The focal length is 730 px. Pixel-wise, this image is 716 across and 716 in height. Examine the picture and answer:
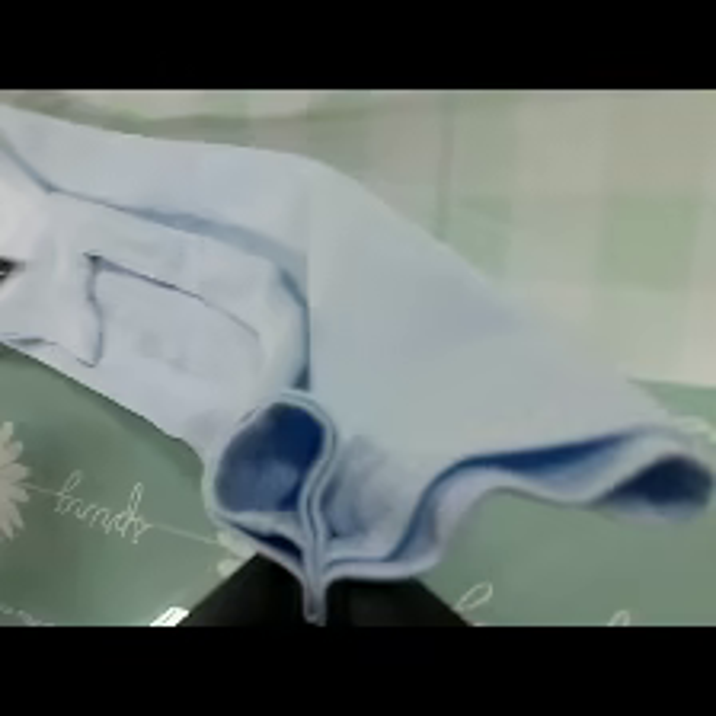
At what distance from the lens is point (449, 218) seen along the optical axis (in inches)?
14.06

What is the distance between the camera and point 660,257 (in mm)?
309

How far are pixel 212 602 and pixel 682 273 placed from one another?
0.256m

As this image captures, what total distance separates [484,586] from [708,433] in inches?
5.10

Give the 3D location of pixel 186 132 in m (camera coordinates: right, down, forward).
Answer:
(-0.074, -0.159, 0.439)

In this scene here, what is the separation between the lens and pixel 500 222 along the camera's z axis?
1.128 ft

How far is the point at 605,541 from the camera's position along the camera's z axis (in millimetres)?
337

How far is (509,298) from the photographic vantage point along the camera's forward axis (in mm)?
346

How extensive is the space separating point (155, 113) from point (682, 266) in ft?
1.030

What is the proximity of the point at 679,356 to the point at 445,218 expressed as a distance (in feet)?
0.404

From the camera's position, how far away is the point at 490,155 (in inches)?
13.40

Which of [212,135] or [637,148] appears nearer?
[637,148]

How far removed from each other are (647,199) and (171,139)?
0.276 meters

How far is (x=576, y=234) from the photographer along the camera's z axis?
0.325 metres

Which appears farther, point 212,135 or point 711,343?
point 212,135

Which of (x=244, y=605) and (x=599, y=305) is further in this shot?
(x=599, y=305)

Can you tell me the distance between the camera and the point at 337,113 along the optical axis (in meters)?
0.381

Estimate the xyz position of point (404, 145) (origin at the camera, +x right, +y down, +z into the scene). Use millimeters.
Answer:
(46, -125, 363)

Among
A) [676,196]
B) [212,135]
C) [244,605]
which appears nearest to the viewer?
[244,605]

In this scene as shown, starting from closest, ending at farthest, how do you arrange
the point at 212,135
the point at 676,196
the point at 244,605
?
the point at 244,605, the point at 676,196, the point at 212,135

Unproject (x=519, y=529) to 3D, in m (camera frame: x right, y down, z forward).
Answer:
(0.102, 0.064, 0.360)

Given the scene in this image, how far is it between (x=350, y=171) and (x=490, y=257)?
9.0cm

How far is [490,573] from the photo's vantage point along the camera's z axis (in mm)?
369
